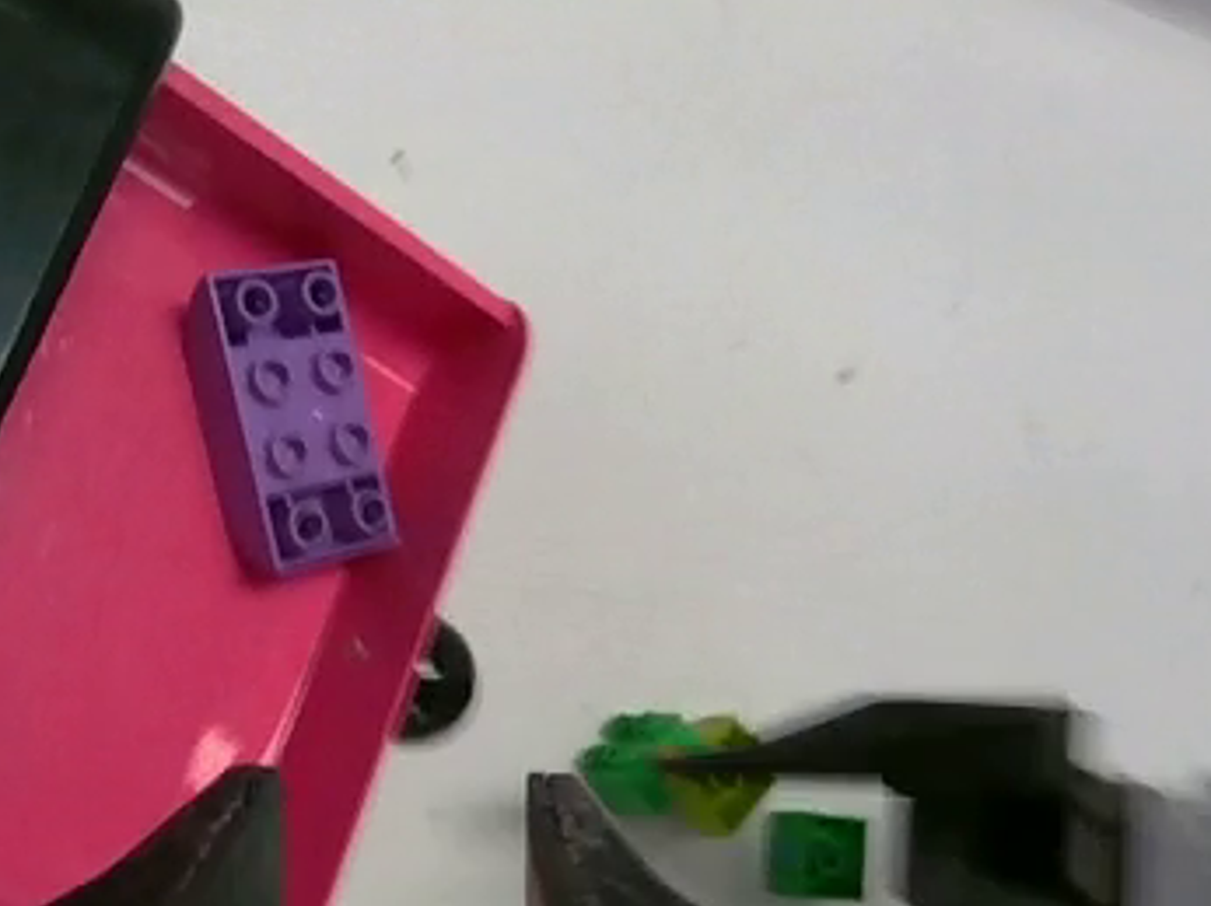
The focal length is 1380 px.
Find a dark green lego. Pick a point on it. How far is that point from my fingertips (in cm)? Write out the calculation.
Where the fingertips would meet: at (400, 801), depth ≈ 14.9 cm
Dark green lego: at (813, 851), depth ≈ 49.9 cm
Forward = object depth − fingertip depth = 49.9 − 14.9 = 35.0 cm
Right of the fingertips ≈ 13.8 cm
Down from the fingertips ≈ 5.8 cm
Total distance = √(forward² + right² + down²) = √(35.0² + 13.8² + 5.8²) = 38.1 cm
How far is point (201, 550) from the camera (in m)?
0.29
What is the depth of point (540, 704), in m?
0.47
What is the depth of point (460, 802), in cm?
45.8
